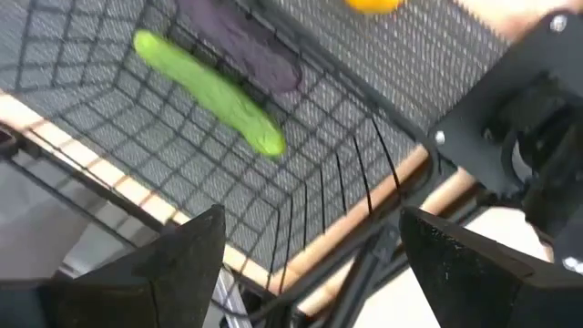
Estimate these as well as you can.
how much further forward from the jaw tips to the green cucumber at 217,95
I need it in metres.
It's 0.178 metres.
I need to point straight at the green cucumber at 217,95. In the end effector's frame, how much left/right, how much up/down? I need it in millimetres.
Shift 76 millimetres left and 22 millimetres up.
